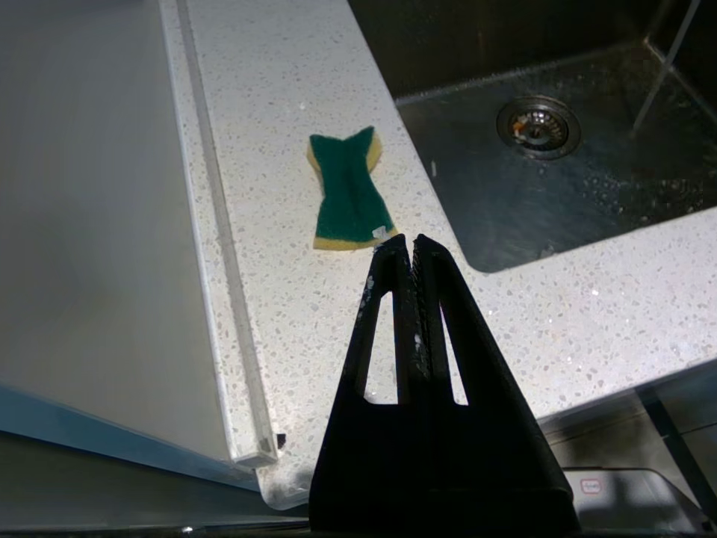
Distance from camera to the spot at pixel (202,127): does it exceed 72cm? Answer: nope
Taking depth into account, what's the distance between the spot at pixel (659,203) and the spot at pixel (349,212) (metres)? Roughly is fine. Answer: Just about 0.46m.
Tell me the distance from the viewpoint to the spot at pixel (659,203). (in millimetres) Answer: Depth: 605mm.
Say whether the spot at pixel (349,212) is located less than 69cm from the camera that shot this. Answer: yep
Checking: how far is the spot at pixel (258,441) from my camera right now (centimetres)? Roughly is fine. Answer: Roughly 27cm.
